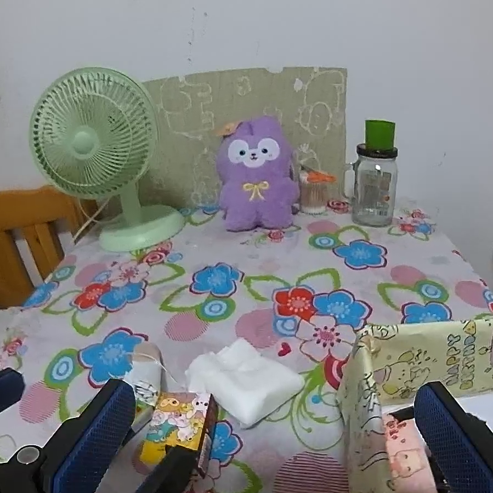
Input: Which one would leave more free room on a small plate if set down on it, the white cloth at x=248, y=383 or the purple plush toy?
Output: the white cloth
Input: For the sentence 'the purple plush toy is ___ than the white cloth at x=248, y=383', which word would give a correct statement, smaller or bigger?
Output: bigger
